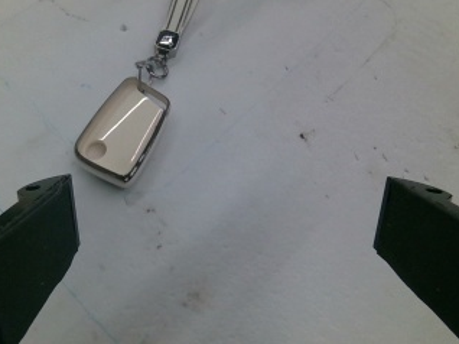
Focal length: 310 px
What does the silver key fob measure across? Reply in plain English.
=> Something like 41 mm.
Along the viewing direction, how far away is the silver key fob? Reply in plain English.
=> The camera is 192 mm from the silver key fob.
